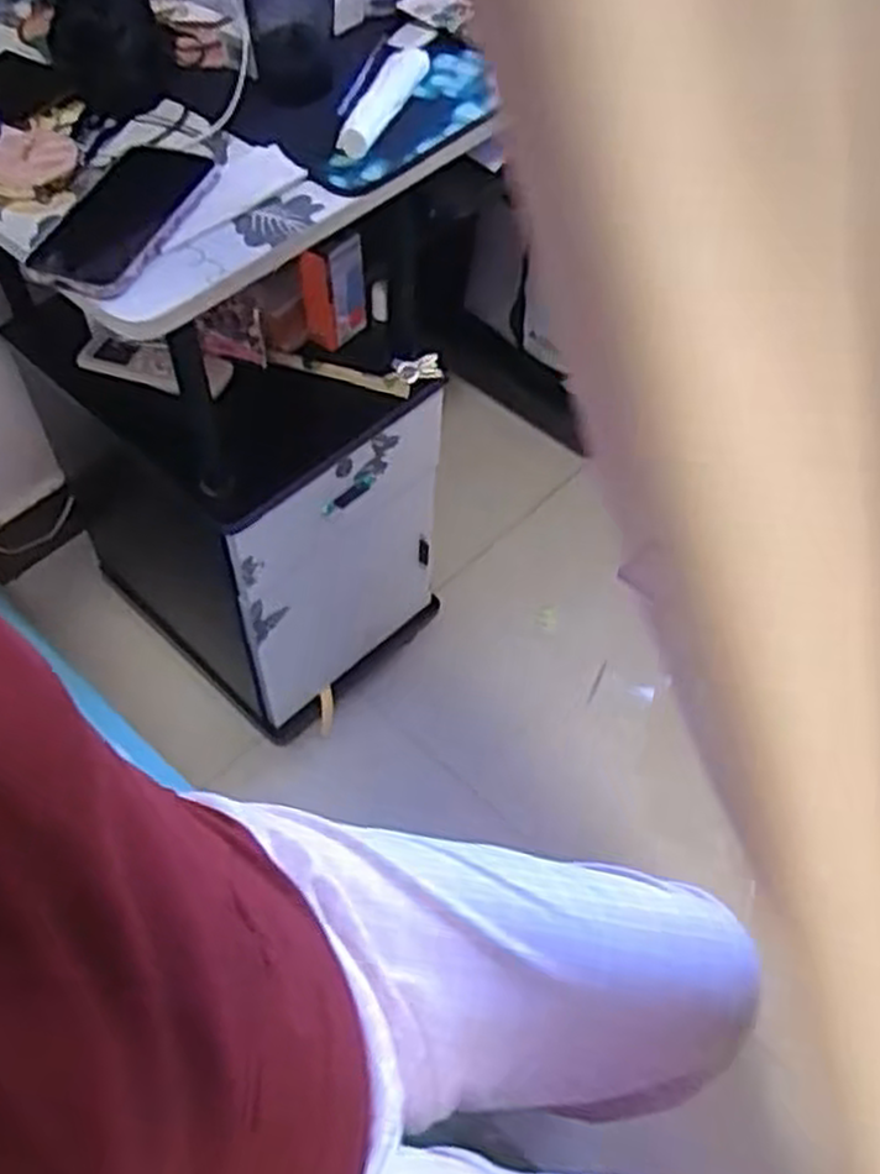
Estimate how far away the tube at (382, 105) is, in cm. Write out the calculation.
Edges: (422, 48), (342, 160)
Real size ~ 10.8 cm
Size in the image = sqrt((422 - 342)**2 + (160 - 48)**2) = 138 px
Focal length ~ 970 px
Depth = focal length * real size / size in the image = 970 * 10.8 / 138 = 75.9 cm
